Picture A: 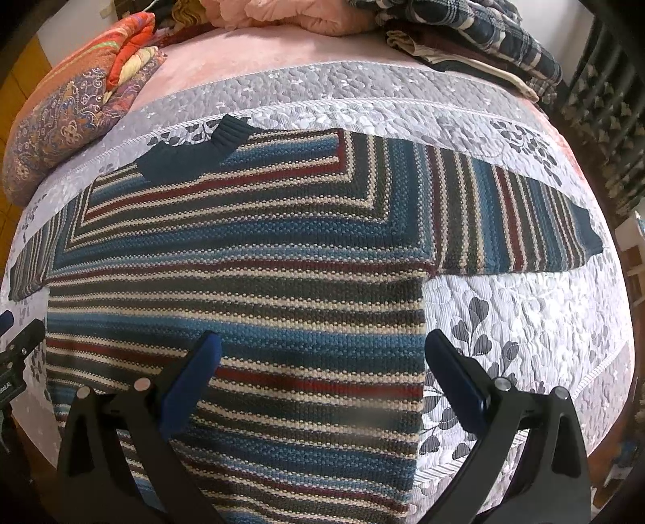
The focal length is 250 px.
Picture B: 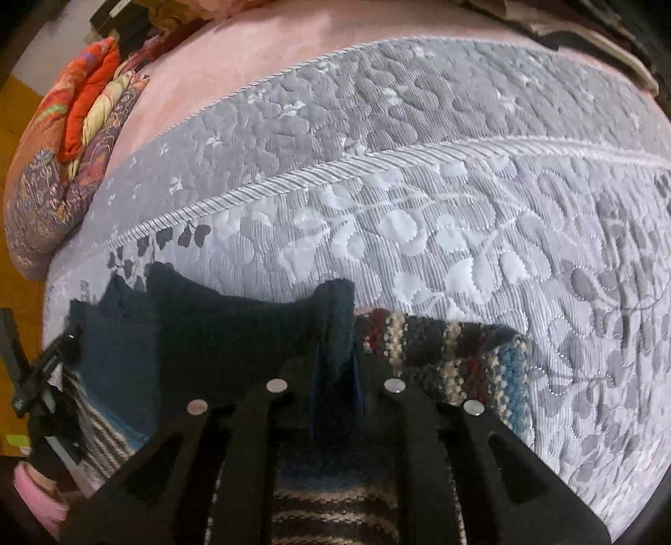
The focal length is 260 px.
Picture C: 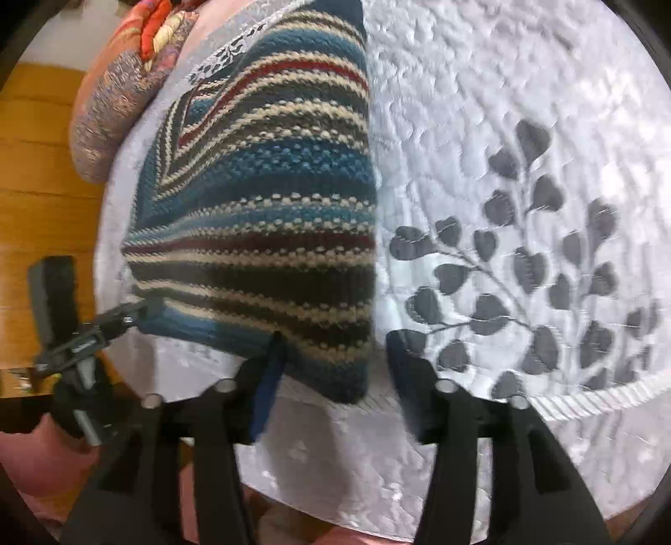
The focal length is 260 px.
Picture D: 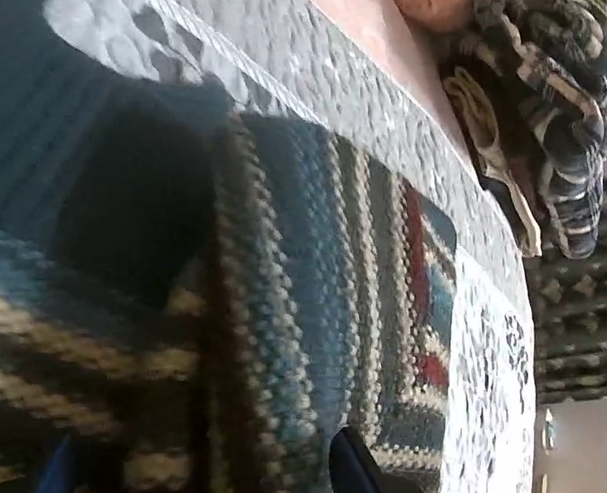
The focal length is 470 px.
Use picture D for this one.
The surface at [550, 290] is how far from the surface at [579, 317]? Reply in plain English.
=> Around 0.24 metres.
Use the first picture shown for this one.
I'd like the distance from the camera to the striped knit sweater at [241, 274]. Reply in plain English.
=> Estimated at 0.22 metres.
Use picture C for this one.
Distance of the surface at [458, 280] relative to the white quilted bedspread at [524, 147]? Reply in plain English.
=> About 0.10 metres.
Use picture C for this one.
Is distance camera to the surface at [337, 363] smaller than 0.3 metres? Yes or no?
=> yes
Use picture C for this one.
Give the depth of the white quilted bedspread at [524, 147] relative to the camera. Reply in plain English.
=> I'd say 0.12 metres.
